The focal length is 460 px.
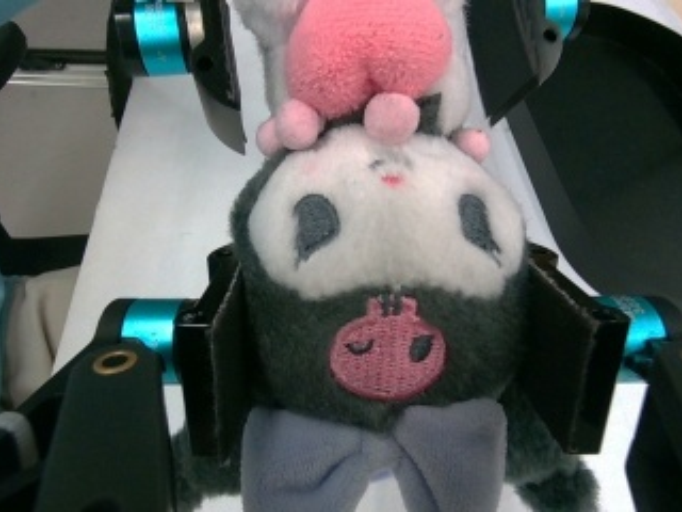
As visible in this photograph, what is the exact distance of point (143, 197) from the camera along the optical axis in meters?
0.308

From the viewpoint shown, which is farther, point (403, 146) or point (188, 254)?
point (188, 254)

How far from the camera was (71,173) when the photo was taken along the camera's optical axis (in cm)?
116.1

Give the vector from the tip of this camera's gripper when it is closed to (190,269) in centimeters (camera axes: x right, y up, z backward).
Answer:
(-9.7, -0.2, -16.5)

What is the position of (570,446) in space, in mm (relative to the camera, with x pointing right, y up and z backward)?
(36, -30, -73)

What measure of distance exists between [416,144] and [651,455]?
0.056m

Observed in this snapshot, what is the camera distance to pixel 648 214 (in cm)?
31.6

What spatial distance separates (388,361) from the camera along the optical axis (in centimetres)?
6.3

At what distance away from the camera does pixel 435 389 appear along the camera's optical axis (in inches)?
2.55

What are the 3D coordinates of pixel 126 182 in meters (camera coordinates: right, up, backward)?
(-0.148, 0.051, -0.314)

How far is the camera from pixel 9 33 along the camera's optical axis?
408 mm

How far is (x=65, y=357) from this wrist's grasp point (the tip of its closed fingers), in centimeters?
20.9

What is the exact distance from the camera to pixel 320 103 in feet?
0.229

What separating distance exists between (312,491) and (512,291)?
4.0cm

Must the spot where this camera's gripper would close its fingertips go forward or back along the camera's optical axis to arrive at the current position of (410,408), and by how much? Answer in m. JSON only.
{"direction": "back", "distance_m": 0.047}

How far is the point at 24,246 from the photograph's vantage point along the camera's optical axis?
55.3cm

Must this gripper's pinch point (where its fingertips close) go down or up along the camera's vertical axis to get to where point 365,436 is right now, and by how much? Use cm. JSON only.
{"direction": "down", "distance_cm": 1.9}

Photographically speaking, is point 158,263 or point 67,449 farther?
point 158,263

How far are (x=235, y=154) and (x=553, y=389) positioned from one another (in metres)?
0.296

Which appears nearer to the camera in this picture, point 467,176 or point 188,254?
point 467,176

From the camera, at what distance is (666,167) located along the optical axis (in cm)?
34.1

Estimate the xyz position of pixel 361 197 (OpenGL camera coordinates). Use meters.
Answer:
(0.003, 0.008, -0.063)

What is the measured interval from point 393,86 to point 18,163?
1.409 m

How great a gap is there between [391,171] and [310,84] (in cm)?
1.9

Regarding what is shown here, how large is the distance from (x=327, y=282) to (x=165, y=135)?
1.052 feet
